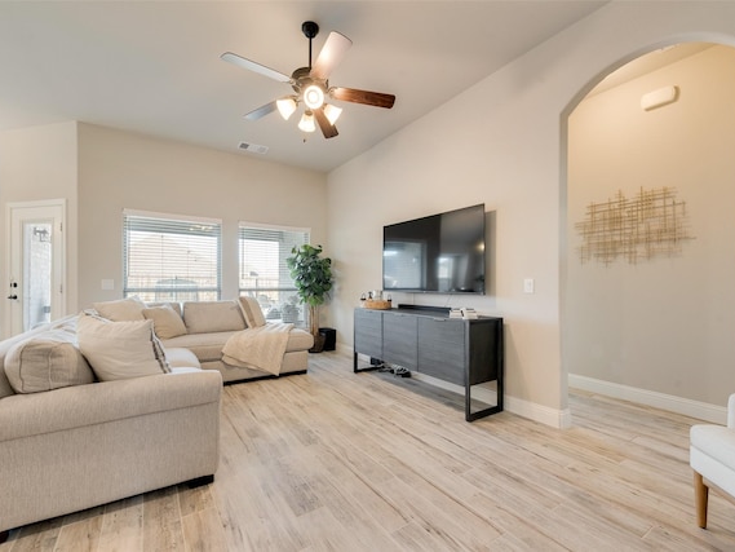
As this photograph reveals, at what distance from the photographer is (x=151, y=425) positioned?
1683 millimetres

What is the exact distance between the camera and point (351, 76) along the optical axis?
3110 mm

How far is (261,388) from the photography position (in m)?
3.60

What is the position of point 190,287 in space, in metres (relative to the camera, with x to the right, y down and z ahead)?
(-2.63, 0.17, 4.75)

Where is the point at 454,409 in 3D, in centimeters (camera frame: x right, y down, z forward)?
(78, 122, 306)

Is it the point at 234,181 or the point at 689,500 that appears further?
the point at 234,181

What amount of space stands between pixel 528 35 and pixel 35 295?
6.20 m

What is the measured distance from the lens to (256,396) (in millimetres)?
3342

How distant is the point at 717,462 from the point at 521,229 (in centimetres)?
191

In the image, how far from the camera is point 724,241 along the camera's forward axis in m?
2.81

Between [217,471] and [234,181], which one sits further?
[234,181]

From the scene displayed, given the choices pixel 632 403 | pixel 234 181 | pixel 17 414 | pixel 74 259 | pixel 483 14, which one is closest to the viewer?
pixel 17 414

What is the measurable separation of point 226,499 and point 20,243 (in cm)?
474

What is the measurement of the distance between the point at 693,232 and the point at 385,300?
2.88 metres

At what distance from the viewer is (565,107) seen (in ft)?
8.72

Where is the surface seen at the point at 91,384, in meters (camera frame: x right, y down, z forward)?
(-1.42, 0.55, 1.61)

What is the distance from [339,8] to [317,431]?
3092 mm

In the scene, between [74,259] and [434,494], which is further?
[74,259]

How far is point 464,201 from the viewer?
3.44 metres

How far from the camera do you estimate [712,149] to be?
9.38 feet

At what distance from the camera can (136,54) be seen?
8.98 ft

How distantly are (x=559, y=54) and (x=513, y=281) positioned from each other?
6.02 ft

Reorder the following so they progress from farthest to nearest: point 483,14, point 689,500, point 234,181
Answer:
point 234,181, point 483,14, point 689,500
